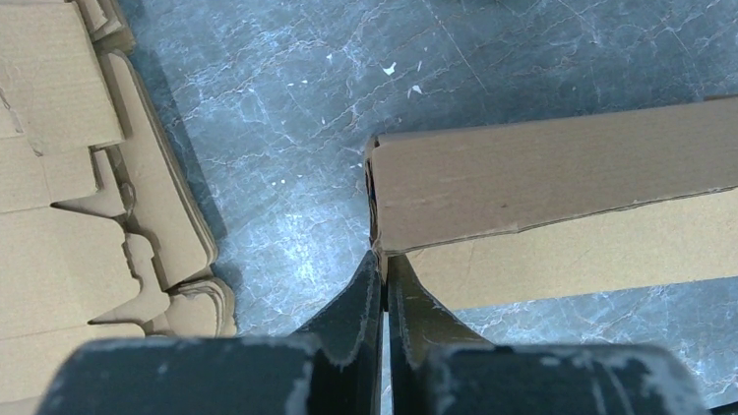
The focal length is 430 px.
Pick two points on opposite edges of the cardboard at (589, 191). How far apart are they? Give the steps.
Real size ≈ 6.5 cm
Edges: (581, 117), (600, 290)
Apparent size = √((600 - 581)² + (290 - 117)²) = 174 px
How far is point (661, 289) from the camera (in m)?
0.352
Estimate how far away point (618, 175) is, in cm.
14.6
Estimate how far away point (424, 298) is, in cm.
9.8
